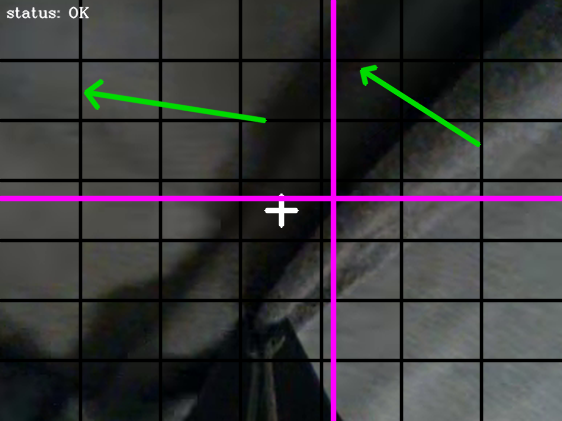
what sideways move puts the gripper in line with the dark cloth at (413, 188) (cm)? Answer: 2.7 cm to the right
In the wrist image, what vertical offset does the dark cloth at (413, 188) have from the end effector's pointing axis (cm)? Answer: 3.2 cm up
